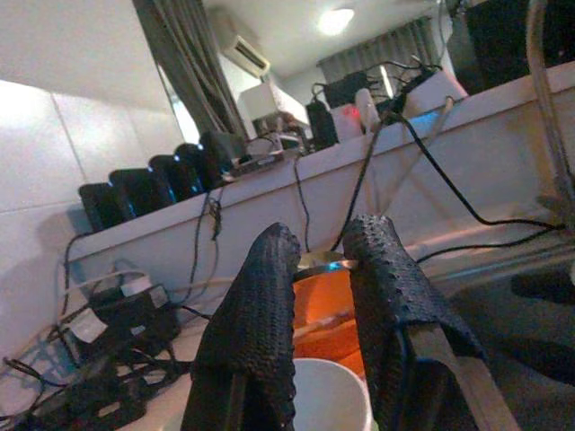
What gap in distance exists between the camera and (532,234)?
1.779 feet

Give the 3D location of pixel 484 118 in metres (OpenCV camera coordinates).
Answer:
(0.293, -0.146, 0.538)

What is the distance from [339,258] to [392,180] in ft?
1.68

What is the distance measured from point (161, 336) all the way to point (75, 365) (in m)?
0.20

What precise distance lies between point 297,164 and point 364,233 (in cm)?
51.9

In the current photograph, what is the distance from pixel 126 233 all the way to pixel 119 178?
11.8 centimetres

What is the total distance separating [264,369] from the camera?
58 mm

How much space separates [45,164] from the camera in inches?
31.27

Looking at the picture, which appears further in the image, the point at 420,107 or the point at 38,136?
the point at 38,136

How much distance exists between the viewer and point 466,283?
497 mm

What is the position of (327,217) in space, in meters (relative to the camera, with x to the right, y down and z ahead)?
(0.063, 0.006, 0.610)

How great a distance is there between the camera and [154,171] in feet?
2.45

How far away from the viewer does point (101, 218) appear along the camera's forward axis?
777 mm

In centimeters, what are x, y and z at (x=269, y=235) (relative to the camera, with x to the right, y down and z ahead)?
(-0.5, 0.5, 9.1)

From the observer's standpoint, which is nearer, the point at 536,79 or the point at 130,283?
the point at 536,79

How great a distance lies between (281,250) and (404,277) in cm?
2.9

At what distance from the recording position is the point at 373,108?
582 millimetres

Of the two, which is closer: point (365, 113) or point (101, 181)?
point (365, 113)

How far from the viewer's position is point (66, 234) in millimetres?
786

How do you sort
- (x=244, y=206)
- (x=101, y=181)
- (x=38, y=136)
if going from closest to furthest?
1. (x=244, y=206)
2. (x=38, y=136)
3. (x=101, y=181)

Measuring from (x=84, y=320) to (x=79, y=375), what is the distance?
170mm

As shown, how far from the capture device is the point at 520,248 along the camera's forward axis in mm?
534

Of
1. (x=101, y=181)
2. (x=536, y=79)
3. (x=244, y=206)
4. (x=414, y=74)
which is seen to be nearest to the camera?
(x=536, y=79)
